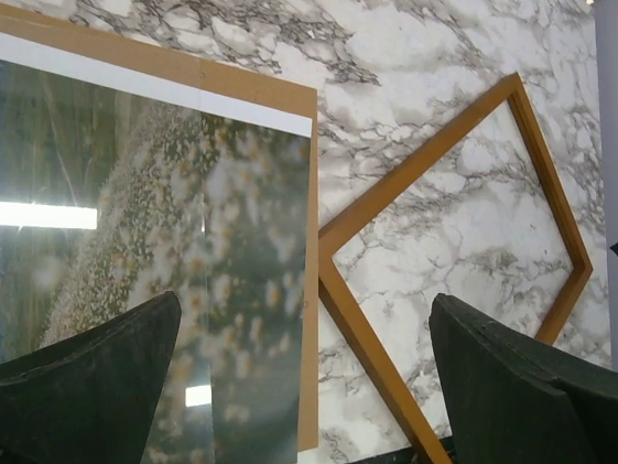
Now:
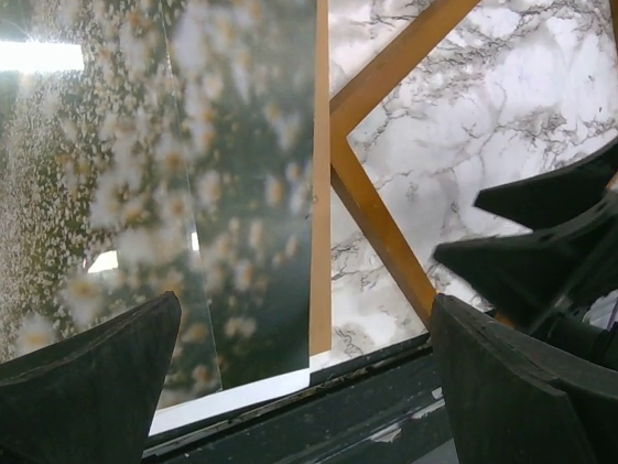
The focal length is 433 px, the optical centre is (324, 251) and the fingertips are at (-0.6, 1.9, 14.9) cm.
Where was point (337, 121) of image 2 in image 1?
[324, 245]
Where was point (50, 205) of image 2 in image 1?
[99, 290]
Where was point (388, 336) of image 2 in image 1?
[372, 445]
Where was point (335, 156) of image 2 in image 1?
[323, 272]
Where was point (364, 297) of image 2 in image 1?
[348, 402]
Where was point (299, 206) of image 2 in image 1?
[292, 308]
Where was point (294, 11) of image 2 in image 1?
[293, 166]
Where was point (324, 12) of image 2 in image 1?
[315, 168]
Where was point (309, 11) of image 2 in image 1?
[304, 166]
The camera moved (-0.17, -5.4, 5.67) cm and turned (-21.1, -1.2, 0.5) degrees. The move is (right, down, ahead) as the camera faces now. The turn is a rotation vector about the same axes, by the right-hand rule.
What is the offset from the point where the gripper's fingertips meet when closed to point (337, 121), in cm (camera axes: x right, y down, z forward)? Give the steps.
Same point in image 1: (324, 245)
Lens distortion: small
Without the rotation = (324, 245) rotated by (21.1, 1.2, -0.5) degrees = (333, 77)
Shift in y = 77 − 121 = -44 px
Pixels from centre = 77 − 251 = -174 px
Depth = (focal length × move down − pixels from centre × move ahead) ÷ shift = (433 × (-5.4) − (-174) × 5.67) ÷ (-44) = (-2338.2 − (-986.58)) ÷ (-44) = -1351.62 ÷ (-44) = 30.7 cm
Right of the camera = (x − centre x) × depth ÷ focal length = (337 − 324) × 30.7 ÷ 433 = 0.9 cm
Down from the camera = (y − centre y) × depth ÷ focal length = (121 − 251) × 30.7 ÷ 433 = -9.2 cm
From the fingertips = (right, down, depth) − fingertips = (0.9, -9.2, 30.7) − (-0.6, 1.9, 14.9) = (1.5, -11.1, 15.8) cm
Between the fingers? no
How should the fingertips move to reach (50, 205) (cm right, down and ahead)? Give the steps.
Same point in image 1: (99, 290)
Lens distortion: small
Without the rotation = (99, 290) rotated by (21.1, 1.2, -0.5) degrees = (103, 130)
Shift in y = 130 − 205 = -75 px
Pixels from centre = 130 − 251 = -121 px
Depth = (focal length × move down − pixels from centre × move ahead) ÷ shift = (433 × (-5.4) − (-121) × 5.67) ÷ (-75) = (-2338.2 − (-686.07)) ÷ (-75) = -1652.13 ÷ (-75) = 22.0 cm
Right of the camera ≈ -14.1 cm
Down from the camera ≈ -2.3 cm
From the fingertips = (right, down, depth) − fingertips = (-14.1, -2.3, 22.0) − (-0.6, 1.9, 14.9) = (-13.5, -4.2, 7.1) cm
Between the fingers? no
